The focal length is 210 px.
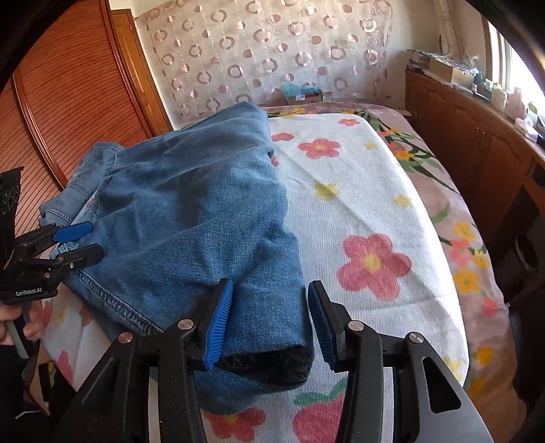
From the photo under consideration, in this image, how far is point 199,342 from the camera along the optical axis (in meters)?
0.067

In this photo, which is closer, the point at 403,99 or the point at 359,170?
the point at 359,170

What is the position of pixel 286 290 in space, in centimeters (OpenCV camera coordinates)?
(0.8, 3.2, 11.1)

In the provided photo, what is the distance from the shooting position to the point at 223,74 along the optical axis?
1.514 m

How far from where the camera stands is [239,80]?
1.559 metres

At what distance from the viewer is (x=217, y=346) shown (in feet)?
0.255

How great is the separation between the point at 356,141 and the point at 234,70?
6.159 feet

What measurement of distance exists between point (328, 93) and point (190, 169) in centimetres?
188.6

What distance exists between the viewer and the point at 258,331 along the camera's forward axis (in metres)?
0.092

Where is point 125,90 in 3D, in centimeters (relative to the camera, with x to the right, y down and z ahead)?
(-87.4, -84.6, 81.7)

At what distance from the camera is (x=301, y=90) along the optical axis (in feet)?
4.905

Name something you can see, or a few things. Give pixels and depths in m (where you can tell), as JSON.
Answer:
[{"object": "flowered bedsheet", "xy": [367, 204], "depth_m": 0.172}, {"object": "slatted wood door", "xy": [67, 112]}]

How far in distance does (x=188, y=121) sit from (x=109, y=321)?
2365 millimetres

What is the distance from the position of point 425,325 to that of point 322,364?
0.070 m

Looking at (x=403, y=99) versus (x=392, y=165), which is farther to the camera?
(x=403, y=99)

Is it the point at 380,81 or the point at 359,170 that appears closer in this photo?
the point at 359,170

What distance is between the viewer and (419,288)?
0.114m

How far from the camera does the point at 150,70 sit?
4.684 feet
